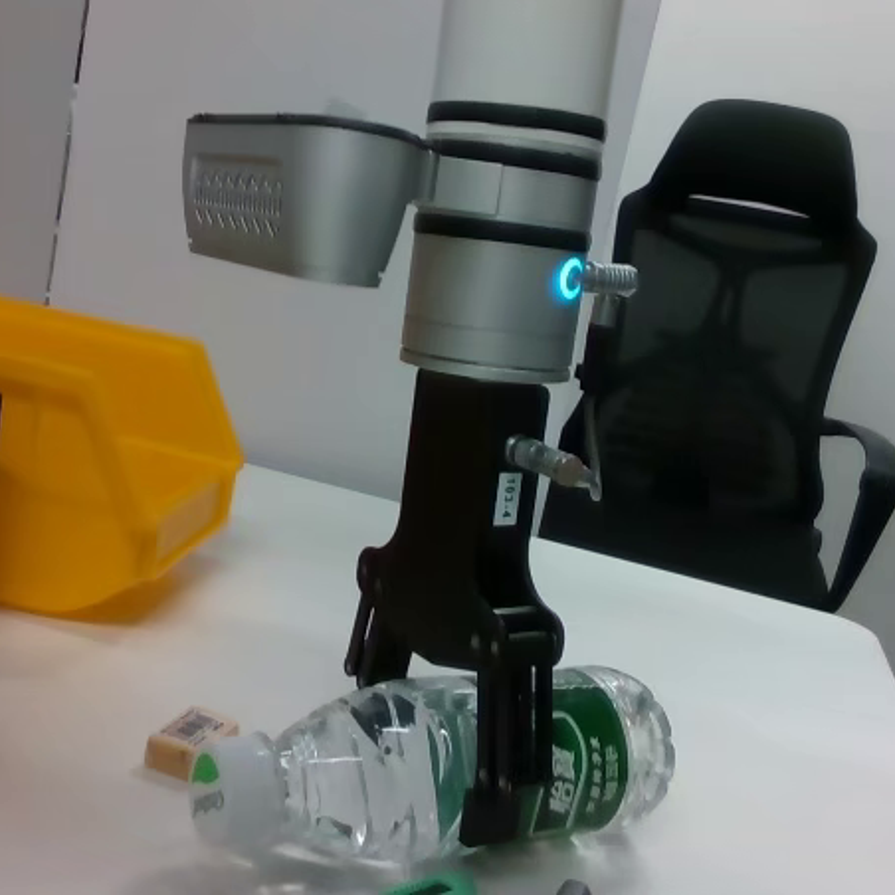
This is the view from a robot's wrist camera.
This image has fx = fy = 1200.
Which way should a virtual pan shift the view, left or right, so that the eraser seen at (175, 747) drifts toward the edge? right
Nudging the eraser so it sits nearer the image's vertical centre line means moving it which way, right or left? right
